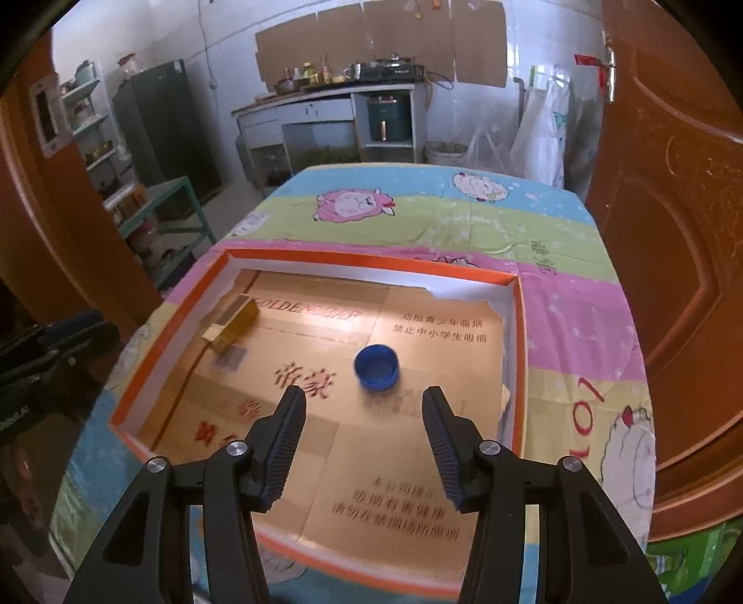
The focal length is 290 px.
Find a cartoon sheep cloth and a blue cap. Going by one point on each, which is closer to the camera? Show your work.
Cartoon sheep cloth: at (344, 204), depth ~ 39.1 cm
Blue cap: at (375, 365), depth ~ 19.6 cm
Compare the depths: 19.6 < 39.1
Closer to the camera: blue cap
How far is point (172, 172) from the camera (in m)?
1.806
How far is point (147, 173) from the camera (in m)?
1.643
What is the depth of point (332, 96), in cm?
124.1
